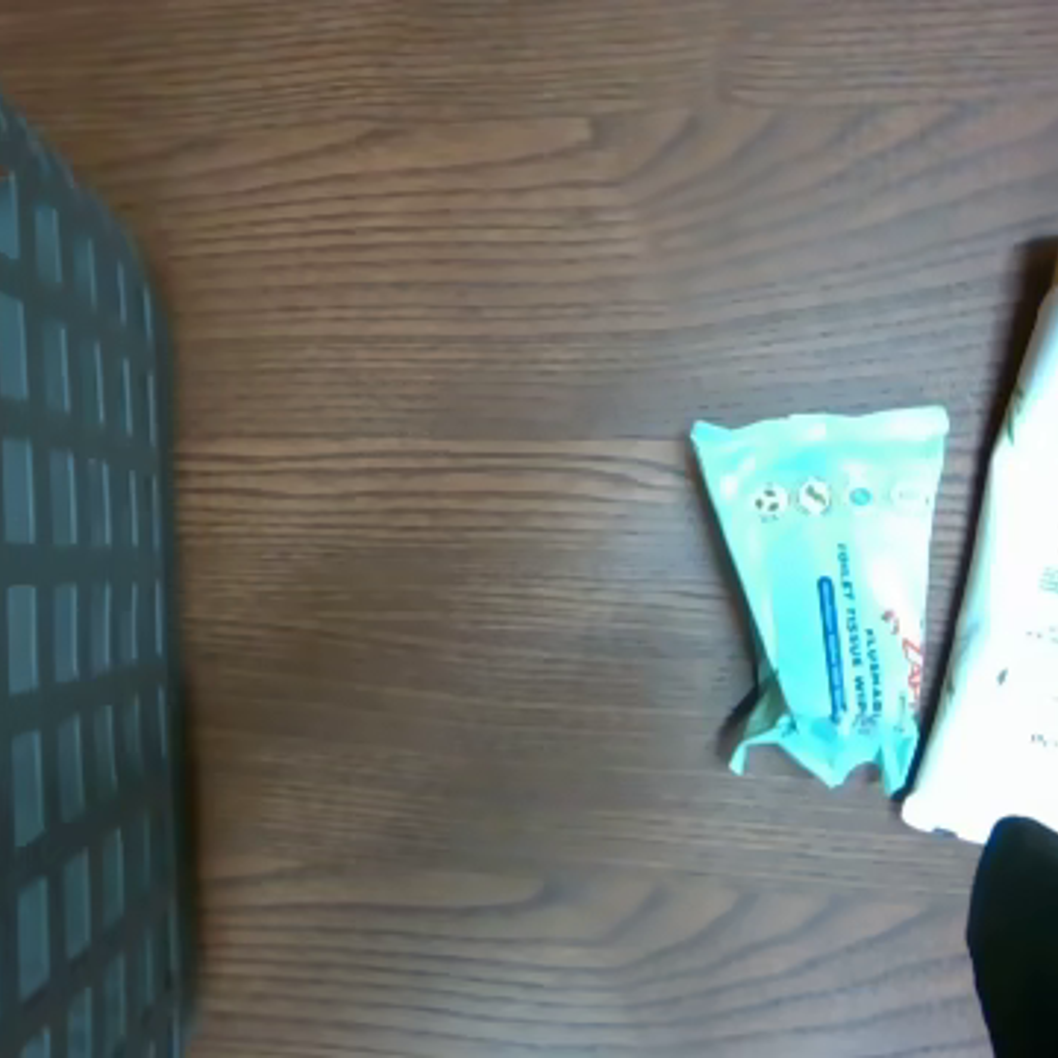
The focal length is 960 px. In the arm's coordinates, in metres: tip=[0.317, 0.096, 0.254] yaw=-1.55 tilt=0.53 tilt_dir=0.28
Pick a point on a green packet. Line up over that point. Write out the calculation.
Green packet: pixel (818, 480)
Where the gripper would land: (555, 666)
Error right in the image ≈ 0.087 m
Error up in the image ≈ 0.065 m
Image right, in the arm's axes = (cos(yaw), sin(yaw)) = (cos(-1.55), sin(-1.55)) = (0.021, -1.000)
Image up, in the arm's axes = (-sin(yaw), cos(yaw)) = (1.000, 0.021)
Move = error right × image right + error up × image up = 0.087 × (0.021, -1.000) + 0.065 × (1.000, 0.021) = (0.067, -0.086) m
Target = tip + move = (0.317, 0.096) + (0.067, -0.086) = (0.384, 0.010) m
Distance to move = √(0.067² + (-0.086)²) = 0.109 m
Lined up to begin with (within 0.02 m)? 0.109 ≥ 0.02, so no
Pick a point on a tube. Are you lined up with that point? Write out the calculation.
Tube: pixel (1047, 750)
Where the gripper would land: (555, 666)
Error right in the image ≈ 0.160 m
Error up in the image ≈ -0.022 m
Image right, in the arm's axes = (cos(yaw), sin(yaw)) = (cos(-1.55), sin(-1.55)) = (0.021, -1.000)
Image up, in the arm's axes = (-sin(yaw), cos(yaw)) = (1.000, 0.021)
Move = error right × image right + error up × image up = 0.160 × (0.021, -1.000) + (-0.022) × (1.000, 0.021) = (-0.019, -0.160) m
Target = tip + move = (0.317, 0.096) + (-0.019, -0.160) = (0.298, -0.064) m
Distance to move = √((-0.019)² + (-0.160)²) = 0.161 m
Lined up (within 0.02 m)? 0.161 ≥ 0.02, so no
